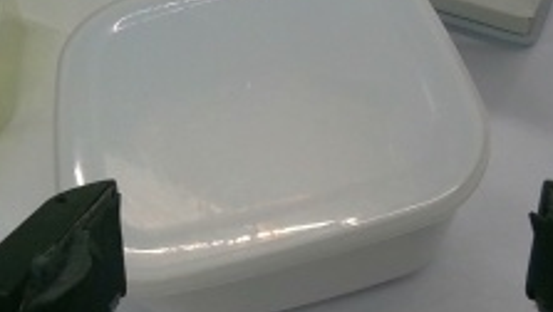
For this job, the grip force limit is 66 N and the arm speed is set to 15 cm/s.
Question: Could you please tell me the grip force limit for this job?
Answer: The grip force limit for this job is 66 N.

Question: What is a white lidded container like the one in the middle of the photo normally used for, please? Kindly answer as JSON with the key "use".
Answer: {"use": "storing food or other small items"}

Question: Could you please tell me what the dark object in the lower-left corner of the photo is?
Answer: It is part of the gripper, most likely one of its fingers or jaws.

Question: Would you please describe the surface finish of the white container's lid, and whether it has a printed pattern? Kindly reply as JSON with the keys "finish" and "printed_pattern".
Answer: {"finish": "smooth and shiny", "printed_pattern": false}

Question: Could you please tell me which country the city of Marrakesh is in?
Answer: Marrakesh is in Morocco.

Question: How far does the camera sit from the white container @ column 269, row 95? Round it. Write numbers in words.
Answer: seventeen centimetres

